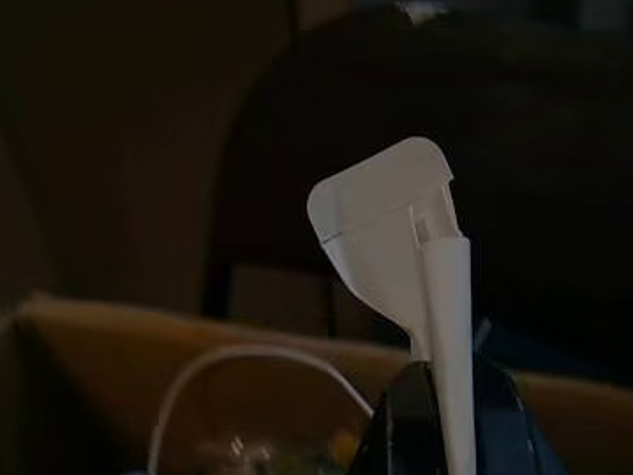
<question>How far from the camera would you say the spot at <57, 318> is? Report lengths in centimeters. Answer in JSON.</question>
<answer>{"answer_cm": 45.6}</answer>
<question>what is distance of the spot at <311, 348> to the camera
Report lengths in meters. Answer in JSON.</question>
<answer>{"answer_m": 0.404}</answer>
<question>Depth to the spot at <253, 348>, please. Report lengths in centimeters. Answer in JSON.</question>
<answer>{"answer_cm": 41.3}</answer>
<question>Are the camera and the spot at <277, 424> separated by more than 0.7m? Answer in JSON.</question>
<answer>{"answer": false}</answer>
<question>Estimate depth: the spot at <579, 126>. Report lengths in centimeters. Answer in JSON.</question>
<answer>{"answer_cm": 37.3}</answer>
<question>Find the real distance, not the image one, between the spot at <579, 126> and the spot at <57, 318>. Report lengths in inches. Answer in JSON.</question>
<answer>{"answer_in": 12.8}</answer>
